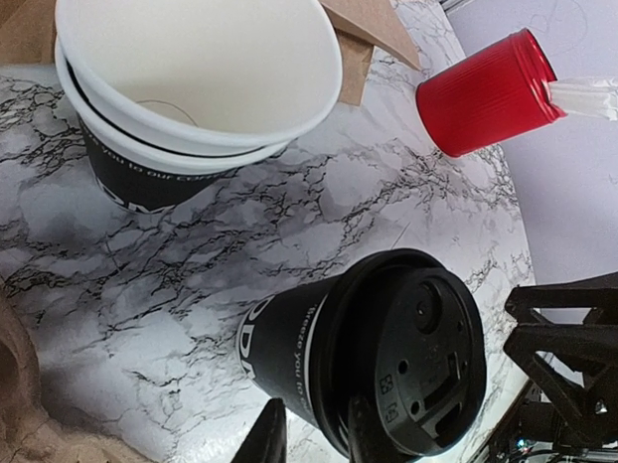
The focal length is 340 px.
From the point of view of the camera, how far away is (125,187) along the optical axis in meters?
0.12

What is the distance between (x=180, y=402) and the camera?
0.16 metres

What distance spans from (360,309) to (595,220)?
57.0 centimetres

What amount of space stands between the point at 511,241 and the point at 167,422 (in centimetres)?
49.5

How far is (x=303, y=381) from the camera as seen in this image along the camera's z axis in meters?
0.11

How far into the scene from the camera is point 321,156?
259 millimetres

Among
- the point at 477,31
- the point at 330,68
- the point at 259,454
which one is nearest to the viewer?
the point at 259,454

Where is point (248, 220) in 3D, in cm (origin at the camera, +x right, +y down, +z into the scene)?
(-3.9, -0.7, 21.3)

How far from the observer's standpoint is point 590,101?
0.701 ft

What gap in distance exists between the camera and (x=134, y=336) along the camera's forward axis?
0.523ft

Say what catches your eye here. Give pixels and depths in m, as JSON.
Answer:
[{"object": "black lid", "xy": [427, 360], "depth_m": 0.106}]

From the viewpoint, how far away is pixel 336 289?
0.11 m

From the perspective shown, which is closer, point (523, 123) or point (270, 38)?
point (270, 38)

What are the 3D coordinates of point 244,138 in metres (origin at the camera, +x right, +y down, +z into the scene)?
(-0.015, -0.022, 0.076)

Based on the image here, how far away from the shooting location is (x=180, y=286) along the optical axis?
180mm

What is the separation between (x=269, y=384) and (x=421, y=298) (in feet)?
0.27

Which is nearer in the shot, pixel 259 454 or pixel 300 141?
pixel 259 454

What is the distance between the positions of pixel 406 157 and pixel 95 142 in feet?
0.95
